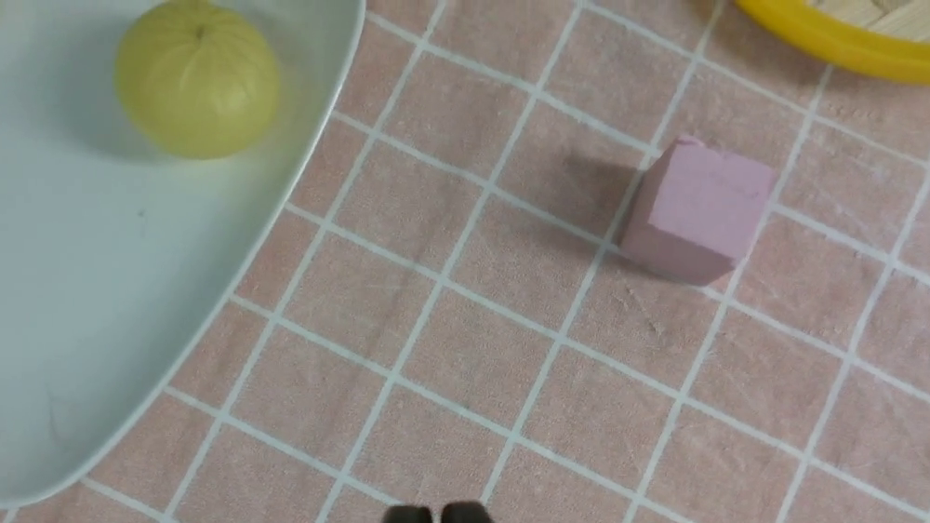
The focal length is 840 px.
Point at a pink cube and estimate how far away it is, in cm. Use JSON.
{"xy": [703, 196], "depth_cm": 28.6}
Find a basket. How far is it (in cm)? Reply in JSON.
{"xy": [914, 61], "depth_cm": 30.6}
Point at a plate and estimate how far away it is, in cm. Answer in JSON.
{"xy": [18, 254], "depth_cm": 31.2}
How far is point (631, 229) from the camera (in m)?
0.303
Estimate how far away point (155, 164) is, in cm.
31.7
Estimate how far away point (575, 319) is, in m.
0.315
